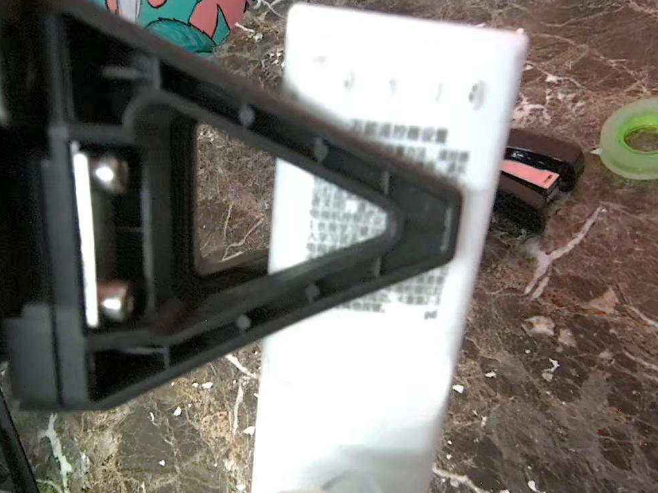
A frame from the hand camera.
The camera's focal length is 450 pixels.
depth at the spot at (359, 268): 10cm.
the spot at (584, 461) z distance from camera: 24cm.
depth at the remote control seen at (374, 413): 11cm.
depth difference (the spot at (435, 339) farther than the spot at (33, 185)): 4cm.
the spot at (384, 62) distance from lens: 9cm.
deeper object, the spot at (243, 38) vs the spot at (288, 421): The spot at (243, 38).
